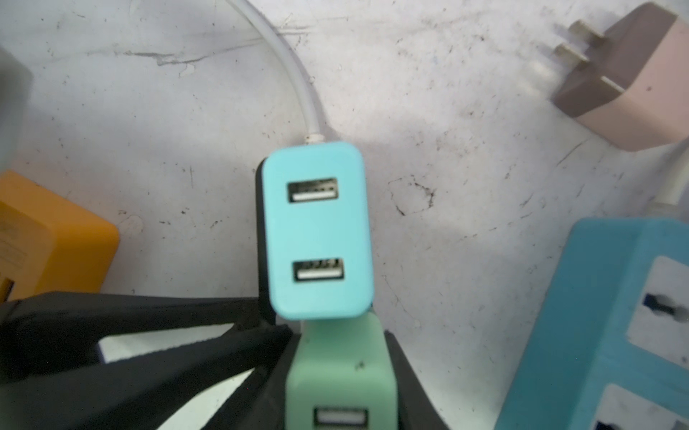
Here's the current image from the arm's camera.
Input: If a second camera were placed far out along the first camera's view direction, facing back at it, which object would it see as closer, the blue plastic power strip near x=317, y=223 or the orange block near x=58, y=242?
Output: the orange block
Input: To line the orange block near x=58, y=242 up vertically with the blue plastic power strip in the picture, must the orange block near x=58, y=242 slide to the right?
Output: yes
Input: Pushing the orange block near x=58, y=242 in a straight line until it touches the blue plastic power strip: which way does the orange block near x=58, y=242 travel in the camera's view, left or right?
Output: right
